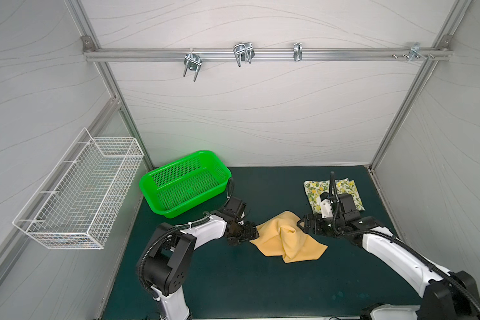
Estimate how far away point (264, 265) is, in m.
0.898
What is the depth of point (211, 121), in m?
1.063
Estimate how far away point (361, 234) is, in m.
0.592
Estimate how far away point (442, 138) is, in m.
0.830
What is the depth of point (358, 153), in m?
1.217
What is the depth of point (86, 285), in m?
0.781
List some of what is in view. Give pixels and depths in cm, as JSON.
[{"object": "white wire basket", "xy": [94, 178], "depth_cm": 76.5}]
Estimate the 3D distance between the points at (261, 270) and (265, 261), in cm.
3.9
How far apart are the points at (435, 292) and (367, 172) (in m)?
0.909
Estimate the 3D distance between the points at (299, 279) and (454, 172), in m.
0.647
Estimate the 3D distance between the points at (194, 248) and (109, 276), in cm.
63.5
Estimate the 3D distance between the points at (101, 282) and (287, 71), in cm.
104.4
